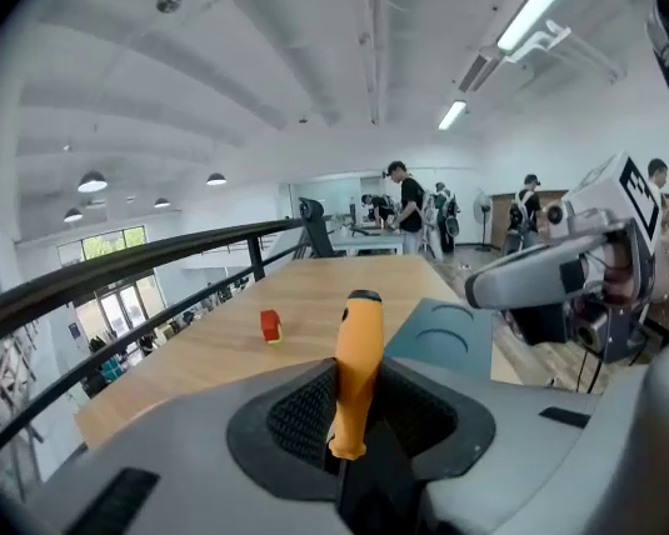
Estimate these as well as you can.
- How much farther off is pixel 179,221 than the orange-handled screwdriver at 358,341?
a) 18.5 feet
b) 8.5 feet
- a) 18.5 feet
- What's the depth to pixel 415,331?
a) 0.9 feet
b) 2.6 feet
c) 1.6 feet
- a) 0.9 feet
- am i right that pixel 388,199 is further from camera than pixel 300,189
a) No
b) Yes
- a) No
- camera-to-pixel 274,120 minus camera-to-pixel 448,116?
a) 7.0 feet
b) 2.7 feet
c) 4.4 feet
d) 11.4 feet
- c) 4.4 feet
